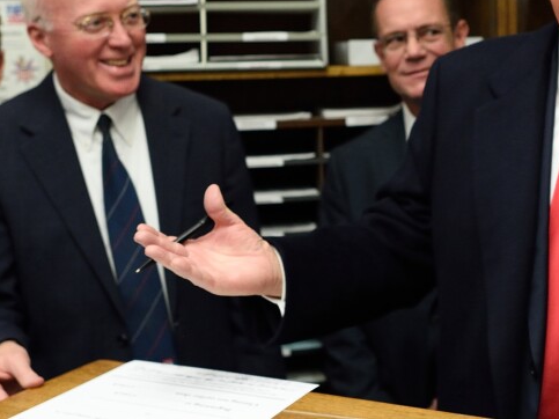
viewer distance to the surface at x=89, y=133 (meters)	2.612
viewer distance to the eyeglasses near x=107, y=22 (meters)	2.621
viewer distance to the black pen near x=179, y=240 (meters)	1.934
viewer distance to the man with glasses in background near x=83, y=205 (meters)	2.517
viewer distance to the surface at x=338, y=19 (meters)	3.625
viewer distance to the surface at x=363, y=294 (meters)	2.159
